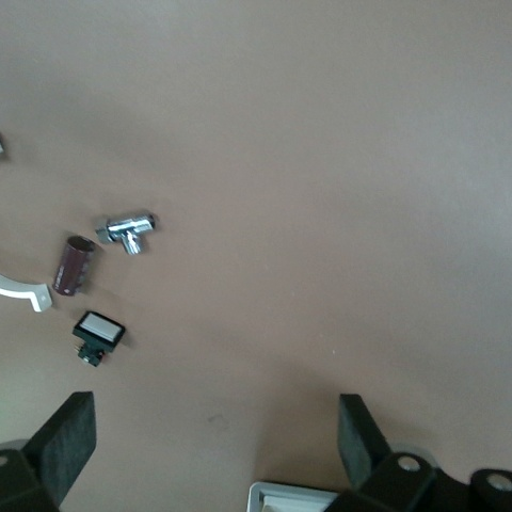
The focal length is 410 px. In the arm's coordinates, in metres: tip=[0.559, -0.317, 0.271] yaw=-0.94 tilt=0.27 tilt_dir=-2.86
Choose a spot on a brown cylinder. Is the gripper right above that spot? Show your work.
Brown cylinder: at (79, 250)
Going straight down, the gripper lands at: (257, 230)
Offset right in the picture ≈ -0.183 m
Offset up in the picture ≈ -0.017 m
Picture right, in the arm's axes = (cos(yaw), sin(yaw)) = (cos(-0.94), sin(-0.94)) = (0.590, -0.808)
Picture up, in the arm's axes = (-sin(yaw), cos(yaw)) = (0.808, 0.590)
Move = offset right × picture right + offset up × picture up = -0.183 × (0.590, -0.808) + (-0.017) × (0.808, 0.590) = (-0.122, 0.138) m
New position = tip + move = (0.559, -0.317) + (-0.122, 0.138) = (0.437, -0.179) m
Length of the move = √((-0.122)² + 0.138²) = 0.184 m
Lined up (within 0.02 m)? 0.184 ≥ 0.02, so no
